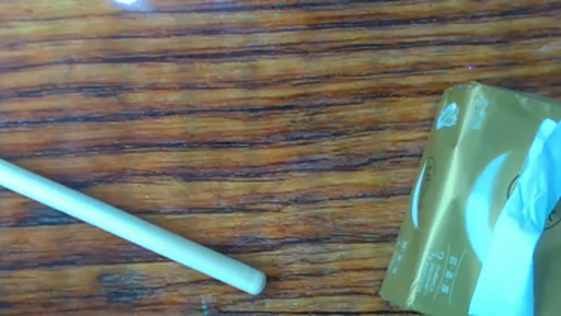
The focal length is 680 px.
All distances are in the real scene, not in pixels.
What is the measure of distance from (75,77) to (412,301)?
0.794 feet

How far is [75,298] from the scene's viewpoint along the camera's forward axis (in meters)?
0.41

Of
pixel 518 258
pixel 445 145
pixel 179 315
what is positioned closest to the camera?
pixel 518 258

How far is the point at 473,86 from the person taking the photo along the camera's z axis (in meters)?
0.38

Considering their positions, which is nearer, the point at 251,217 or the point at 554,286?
the point at 554,286

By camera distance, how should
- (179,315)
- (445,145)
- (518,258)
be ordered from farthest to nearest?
(179,315), (445,145), (518,258)

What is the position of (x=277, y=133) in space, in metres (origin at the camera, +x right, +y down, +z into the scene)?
(-0.002, -0.015, 0.426)

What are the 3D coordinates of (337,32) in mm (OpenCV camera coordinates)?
(36, -78, 431)

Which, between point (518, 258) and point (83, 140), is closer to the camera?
point (518, 258)

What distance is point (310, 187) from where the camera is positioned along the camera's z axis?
42.5 cm

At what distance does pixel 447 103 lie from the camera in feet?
1.32

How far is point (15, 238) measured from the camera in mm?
415

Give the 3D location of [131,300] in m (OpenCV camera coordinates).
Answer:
(-0.093, 0.088, 0.417)

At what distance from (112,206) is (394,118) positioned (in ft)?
0.60

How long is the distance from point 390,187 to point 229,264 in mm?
111

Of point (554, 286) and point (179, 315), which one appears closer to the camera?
point (554, 286)

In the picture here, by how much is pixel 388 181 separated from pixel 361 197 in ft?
0.07

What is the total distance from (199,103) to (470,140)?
164mm

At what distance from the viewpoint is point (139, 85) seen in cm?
42.3

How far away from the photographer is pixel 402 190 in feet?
1.40

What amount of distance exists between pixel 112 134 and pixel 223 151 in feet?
0.23

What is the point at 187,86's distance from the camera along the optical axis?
1.393 ft

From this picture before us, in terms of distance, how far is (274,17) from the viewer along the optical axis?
0.43 m
